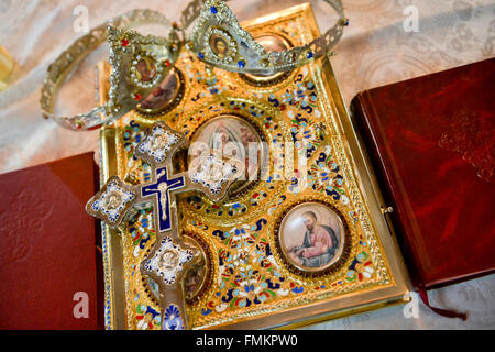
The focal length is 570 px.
- What's the z-distance of the jeweled crown band at <83, 53> from the camera? Measure in mm.
= 694
- I want to know how far the jeweled crown band at <83, 53> is from the point at <89, 48>. Measure in mm.
= 10
- Where along the depth axis is the point at <484, 226>, counting from the camera? Measure in mm.
= 509
